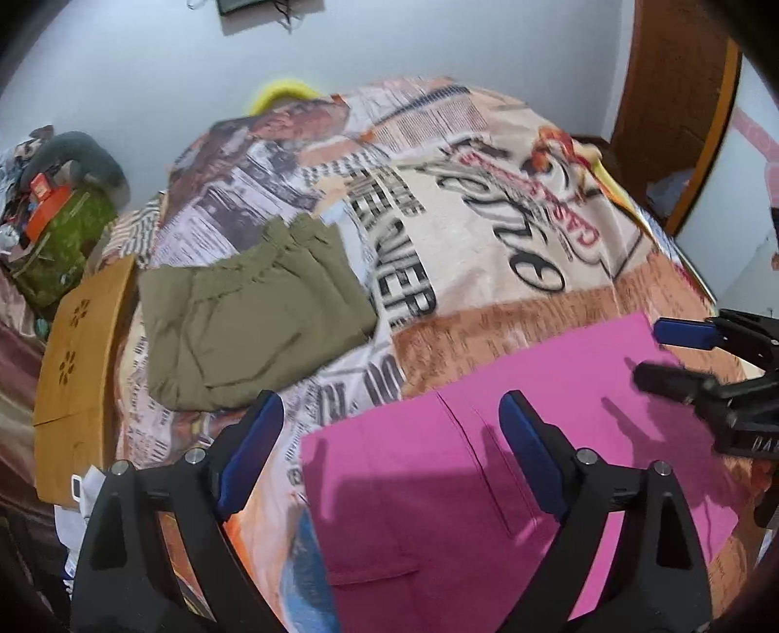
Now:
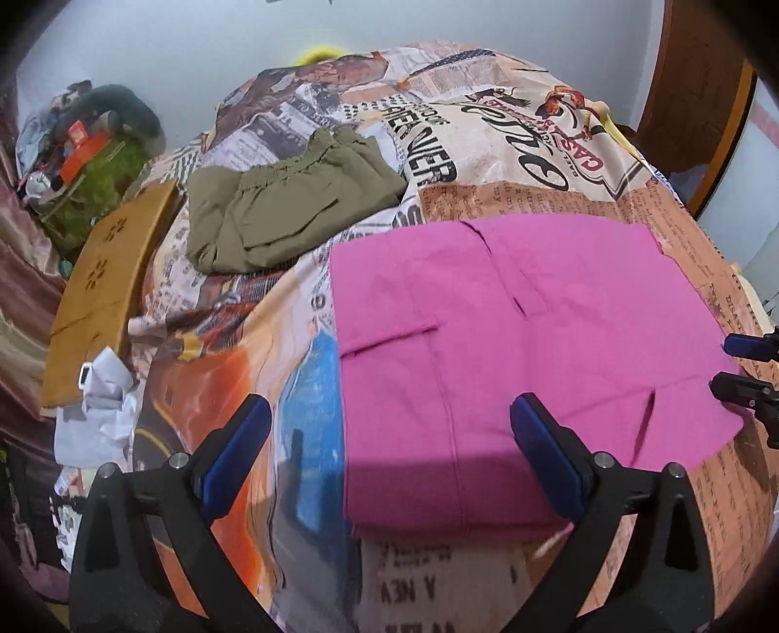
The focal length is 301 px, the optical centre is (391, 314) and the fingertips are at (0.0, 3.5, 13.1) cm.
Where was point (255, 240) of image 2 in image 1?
[216, 379]
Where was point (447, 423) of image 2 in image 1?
out of view
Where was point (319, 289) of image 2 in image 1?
[294, 456]
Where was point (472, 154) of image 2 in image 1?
[454, 270]
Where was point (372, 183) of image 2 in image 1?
[337, 313]
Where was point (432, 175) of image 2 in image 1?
[406, 309]
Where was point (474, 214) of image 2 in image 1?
[459, 352]
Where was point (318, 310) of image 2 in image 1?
[297, 486]
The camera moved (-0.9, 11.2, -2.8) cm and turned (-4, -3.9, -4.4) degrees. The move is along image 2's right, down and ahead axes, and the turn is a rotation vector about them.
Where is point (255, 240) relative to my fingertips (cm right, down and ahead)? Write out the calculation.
Match in image 1: (216, 379)
Lens distortion: too large to triangulate
Depth ~ 29.9 cm
Right of the camera ~ -14.9 cm
Down from the camera ~ -8.1 cm
From the fingertips = (right, down, depth) - fingertips = (-14.9, -8.1, 29.9) - (0.0, 3.5, 13.1) = (-14.9, -11.6, 16.8) cm
Is that point where the fingertips would close? no
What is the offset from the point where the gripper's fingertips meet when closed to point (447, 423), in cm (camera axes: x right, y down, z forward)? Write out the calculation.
Match in image 1: out of view, so can't triangulate
Depth ~ 10.7 cm
Right of the camera ~ 2.1 cm
Down from the camera ~ 4.1 cm
From the fingertips = (right, down, depth) - fingertips = (2.1, 4.1, 10.7) - (0.0, 3.5, 13.1) = (2.1, 0.6, -2.4) cm
Is that point where the fingertips would close? maybe
